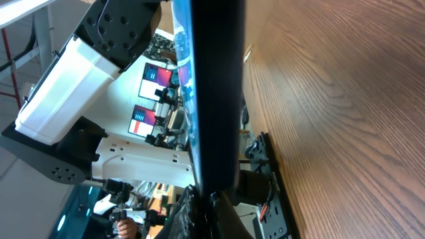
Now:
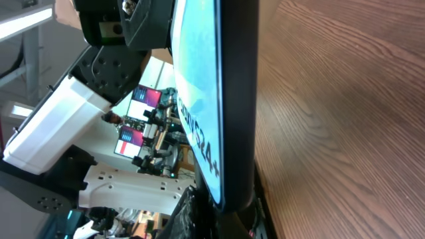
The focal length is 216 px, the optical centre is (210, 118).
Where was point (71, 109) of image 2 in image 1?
[76, 76]
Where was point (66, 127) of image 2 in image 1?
[73, 95]
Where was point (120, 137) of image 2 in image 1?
[133, 117]
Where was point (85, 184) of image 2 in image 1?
[98, 155]
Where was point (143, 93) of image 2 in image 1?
[153, 73]
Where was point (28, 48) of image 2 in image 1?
[39, 29]
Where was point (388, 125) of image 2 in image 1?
out of view
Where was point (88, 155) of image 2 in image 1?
[99, 127]
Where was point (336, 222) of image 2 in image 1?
[357, 195]
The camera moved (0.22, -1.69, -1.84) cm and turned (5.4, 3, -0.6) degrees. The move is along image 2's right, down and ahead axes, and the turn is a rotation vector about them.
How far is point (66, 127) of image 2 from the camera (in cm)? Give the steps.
Match in image 1: (73, 95)
Lens distortion: small
Corrected for the turn = (73, 95) rotated by (-5.4, -3, 0.6) degrees = (58, 113)
Disparity in y = 113 - 127 = -14 px
Pixels from centre = 113 - 118 = -5 px
Depth = (focal length · move down - pixels from centre · move ahead) / disparity = (216 · (-1.69) - (-5) · (-1.84)) / (-14) = (-365.04 - 9.2) / (-14) = -374.24 / (-14) = 26.7 cm
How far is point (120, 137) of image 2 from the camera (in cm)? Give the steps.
Match in image 1: (133, 117)
Lens distortion: small
Corrected for the turn = (133, 117) rotated by (-5.4, -3, 0.6) degrees = (120, 137)
Disparity in x = 120 - 120 = 0 px, too small to triangulate
Estimated depth ≈ 372.8 cm
